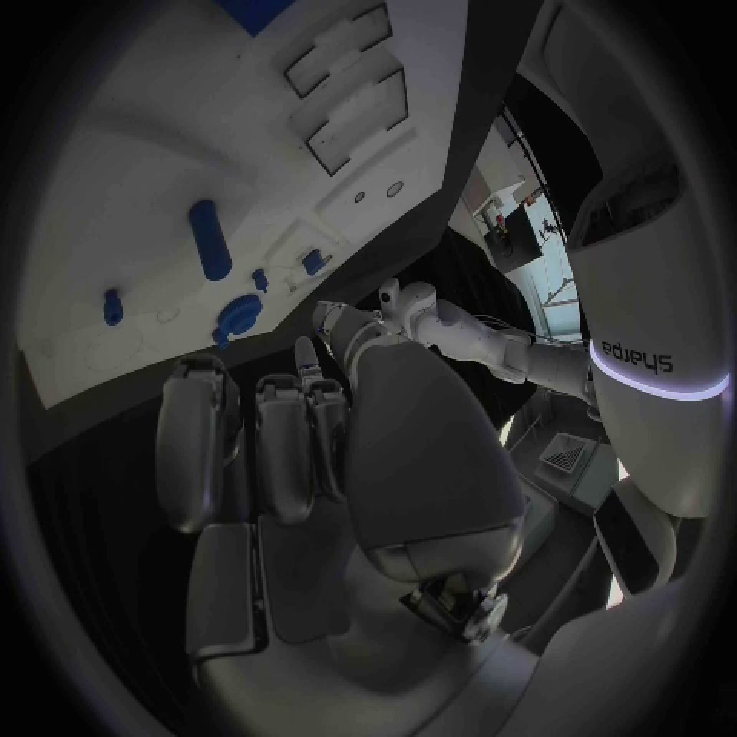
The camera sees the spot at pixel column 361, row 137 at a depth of 10cm.
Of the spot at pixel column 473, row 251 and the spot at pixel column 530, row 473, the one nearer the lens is the spot at pixel column 473, row 251.
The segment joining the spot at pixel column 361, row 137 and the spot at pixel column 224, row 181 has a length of 9cm.
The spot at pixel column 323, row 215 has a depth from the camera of 18cm.
